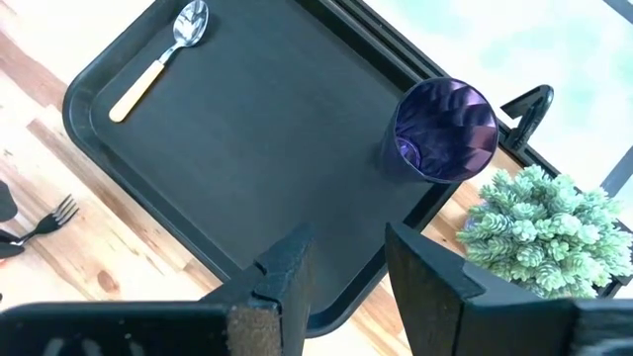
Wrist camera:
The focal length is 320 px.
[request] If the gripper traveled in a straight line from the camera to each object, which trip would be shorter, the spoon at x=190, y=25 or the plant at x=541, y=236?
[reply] The plant
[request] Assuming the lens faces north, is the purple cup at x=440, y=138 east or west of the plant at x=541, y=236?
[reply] West
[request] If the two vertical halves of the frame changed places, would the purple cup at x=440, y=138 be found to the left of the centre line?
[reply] Yes
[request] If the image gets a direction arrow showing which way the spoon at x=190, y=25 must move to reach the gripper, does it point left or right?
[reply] Right
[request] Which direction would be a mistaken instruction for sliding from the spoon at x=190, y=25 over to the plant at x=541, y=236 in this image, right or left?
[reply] Left
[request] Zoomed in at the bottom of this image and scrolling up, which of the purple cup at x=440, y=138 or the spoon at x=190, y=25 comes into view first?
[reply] The purple cup
